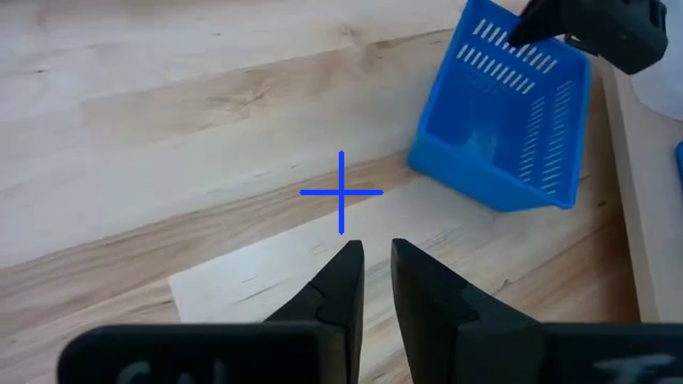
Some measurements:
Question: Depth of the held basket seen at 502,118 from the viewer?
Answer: Roughly 313 mm.

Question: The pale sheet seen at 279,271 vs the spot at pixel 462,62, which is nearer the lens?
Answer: The pale sheet seen at 279,271.

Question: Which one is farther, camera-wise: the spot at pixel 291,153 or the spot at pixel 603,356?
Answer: The spot at pixel 291,153.

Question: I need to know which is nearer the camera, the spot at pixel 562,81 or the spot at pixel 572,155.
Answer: The spot at pixel 572,155.

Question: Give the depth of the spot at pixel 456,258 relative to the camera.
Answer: Roughly 250 mm.

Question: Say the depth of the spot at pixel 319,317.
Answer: Roughly 60 mm.

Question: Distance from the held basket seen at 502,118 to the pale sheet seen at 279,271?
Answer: Roughly 239 mm.

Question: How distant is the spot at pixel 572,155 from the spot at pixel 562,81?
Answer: Roughly 87 mm.

